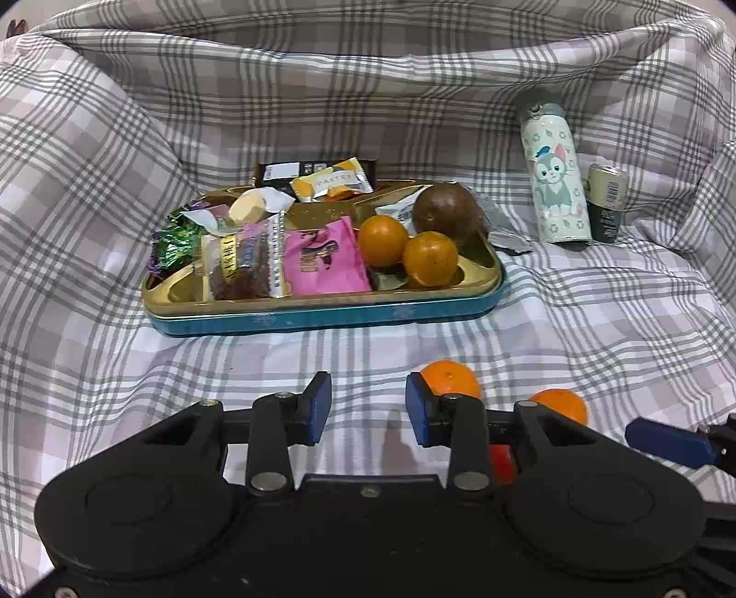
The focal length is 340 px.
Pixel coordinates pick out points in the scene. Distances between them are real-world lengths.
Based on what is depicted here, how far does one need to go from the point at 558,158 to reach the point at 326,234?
0.27 metres

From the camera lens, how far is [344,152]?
393 millimetres

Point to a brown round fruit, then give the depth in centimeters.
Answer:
[444,212], 27.3 centimeters

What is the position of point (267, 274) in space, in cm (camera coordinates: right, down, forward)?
(-7.4, -1.8, 23.6)

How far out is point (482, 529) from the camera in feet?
0.15

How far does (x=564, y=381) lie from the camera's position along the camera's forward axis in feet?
0.70

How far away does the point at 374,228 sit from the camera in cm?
24.1

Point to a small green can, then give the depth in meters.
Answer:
[607, 203], 0.335 meters

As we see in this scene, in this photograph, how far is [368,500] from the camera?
5.6 centimetres

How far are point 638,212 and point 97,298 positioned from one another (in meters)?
0.65

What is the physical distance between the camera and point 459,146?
1.307ft

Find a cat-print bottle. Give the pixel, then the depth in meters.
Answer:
[554, 180], 0.327 meters

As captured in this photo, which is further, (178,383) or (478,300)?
(478,300)

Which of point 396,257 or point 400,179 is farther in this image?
point 400,179

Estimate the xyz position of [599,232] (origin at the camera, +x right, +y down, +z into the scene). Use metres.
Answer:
(0.285, -0.084, 0.356)

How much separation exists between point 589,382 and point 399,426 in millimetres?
145

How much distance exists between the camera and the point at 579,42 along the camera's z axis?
0.862 feet

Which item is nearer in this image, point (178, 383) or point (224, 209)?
point (178, 383)

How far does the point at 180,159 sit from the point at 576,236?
467 millimetres

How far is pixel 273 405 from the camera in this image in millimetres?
94
